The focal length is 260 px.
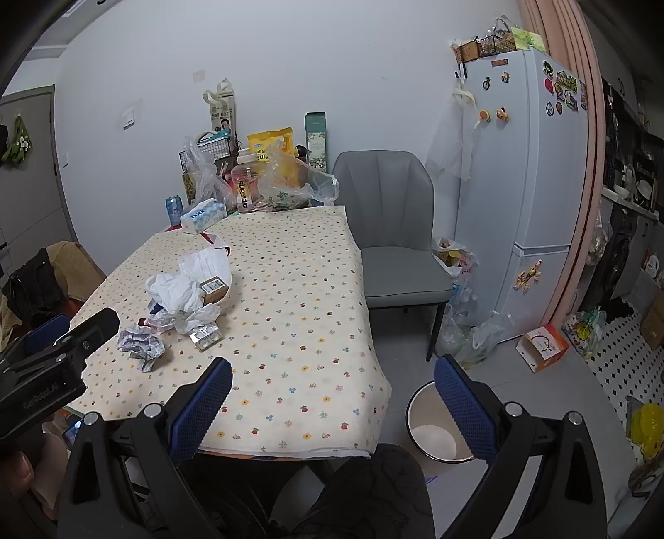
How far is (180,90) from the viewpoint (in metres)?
0.838

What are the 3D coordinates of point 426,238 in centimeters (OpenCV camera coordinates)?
(44.1, -21.6, 112.2)

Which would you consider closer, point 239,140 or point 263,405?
point 263,405

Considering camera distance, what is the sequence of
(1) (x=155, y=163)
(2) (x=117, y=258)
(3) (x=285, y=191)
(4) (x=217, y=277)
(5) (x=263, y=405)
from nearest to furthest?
(5) (x=263, y=405) → (4) (x=217, y=277) → (3) (x=285, y=191) → (1) (x=155, y=163) → (2) (x=117, y=258)

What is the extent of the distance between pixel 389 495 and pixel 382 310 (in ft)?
4.005

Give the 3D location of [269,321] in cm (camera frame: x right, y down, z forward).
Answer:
(-9.0, 5.3, 36.2)

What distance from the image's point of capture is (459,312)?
1.163 m

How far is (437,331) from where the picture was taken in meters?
1.039

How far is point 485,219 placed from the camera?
1.044 metres

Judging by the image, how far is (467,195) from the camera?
3.767ft

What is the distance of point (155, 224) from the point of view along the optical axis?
1.213 m

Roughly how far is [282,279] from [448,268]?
0.956m

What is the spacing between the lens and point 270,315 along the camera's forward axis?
14.65 inches

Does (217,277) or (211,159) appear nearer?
(217,277)

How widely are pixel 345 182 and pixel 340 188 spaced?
0.038 meters

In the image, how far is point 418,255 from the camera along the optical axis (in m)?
1.117

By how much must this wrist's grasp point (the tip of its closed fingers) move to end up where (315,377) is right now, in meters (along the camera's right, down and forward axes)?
(-0.020, 0.069, 0.146)

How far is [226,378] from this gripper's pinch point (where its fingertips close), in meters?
0.056

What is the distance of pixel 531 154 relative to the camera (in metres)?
0.639

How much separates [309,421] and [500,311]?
1.138 metres

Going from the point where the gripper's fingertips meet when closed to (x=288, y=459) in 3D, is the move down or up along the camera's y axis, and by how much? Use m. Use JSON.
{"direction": "down", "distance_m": 0.130}

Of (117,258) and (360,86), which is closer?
(360,86)

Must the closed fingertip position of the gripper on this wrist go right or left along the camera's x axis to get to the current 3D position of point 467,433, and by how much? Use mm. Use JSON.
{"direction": "right", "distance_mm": 48}

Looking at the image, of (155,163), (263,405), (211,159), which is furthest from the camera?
(155,163)

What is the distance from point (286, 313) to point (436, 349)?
979 mm

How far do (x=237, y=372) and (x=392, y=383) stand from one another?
0.934 m

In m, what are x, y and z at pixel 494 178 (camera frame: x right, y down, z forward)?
(0.727, -0.477, 0.899)
